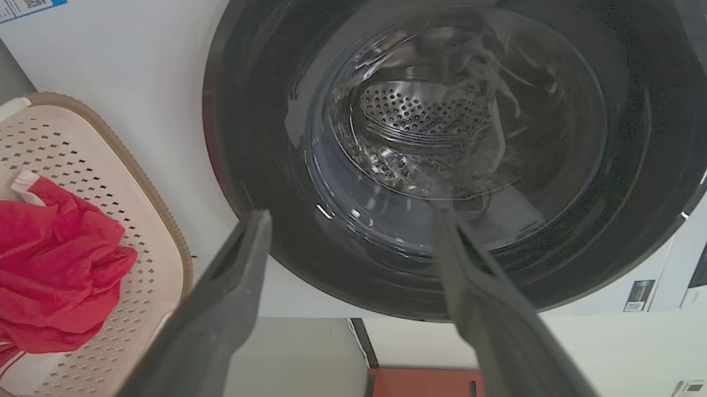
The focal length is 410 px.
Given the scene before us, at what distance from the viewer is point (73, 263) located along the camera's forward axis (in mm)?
422

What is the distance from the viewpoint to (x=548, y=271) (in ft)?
1.49

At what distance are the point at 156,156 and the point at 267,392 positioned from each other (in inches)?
26.95

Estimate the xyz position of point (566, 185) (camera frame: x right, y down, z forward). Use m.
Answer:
(0.221, -0.014, 0.417)

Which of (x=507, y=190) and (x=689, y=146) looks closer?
(x=689, y=146)

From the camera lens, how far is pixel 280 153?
0.42 m

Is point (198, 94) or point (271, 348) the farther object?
point (271, 348)

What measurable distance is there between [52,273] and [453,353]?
1.39 meters

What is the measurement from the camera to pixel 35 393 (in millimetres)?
415

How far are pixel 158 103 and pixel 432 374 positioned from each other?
1.49 m

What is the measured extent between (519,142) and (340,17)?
23.0 cm

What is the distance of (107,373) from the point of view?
0.43 metres

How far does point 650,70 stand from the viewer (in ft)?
0.99

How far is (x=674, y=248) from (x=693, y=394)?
3.877 feet

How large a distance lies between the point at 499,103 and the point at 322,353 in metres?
1.07

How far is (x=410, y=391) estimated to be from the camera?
5.119 ft

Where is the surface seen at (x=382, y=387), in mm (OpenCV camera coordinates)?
(110, 715, 1596)

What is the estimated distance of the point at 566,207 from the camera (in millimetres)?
422

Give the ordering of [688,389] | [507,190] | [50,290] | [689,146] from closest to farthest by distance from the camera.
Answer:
[689,146], [50,290], [507,190], [688,389]

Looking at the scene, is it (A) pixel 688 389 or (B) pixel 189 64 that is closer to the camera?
(B) pixel 189 64

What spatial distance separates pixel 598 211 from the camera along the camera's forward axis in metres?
0.40

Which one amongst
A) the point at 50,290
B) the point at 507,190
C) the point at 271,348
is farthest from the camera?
the point at 271,348

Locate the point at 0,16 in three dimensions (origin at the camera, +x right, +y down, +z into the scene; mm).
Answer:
(-363, -186, 388)
